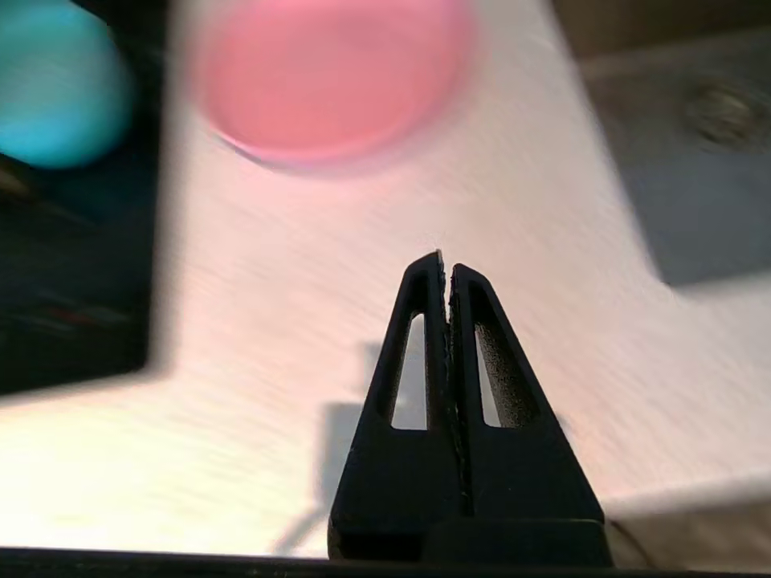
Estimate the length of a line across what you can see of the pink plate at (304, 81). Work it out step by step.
True size ≈ 18.1 cm
Edge pixels: (200, 81), (459, 81)
Size in the image = 459 - 200 = 259 px
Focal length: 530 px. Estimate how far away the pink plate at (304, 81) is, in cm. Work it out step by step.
Distance = focal length * true size / size in the image = 530 * 18.1 / 259 = 37.0 cm
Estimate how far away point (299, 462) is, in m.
0.273
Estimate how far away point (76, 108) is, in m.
0.343
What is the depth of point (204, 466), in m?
0.277
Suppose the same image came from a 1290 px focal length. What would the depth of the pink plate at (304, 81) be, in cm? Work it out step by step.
Distance = focal length * true size / size in the image = 1290 * 18.1 / 259 = 90.2 cm
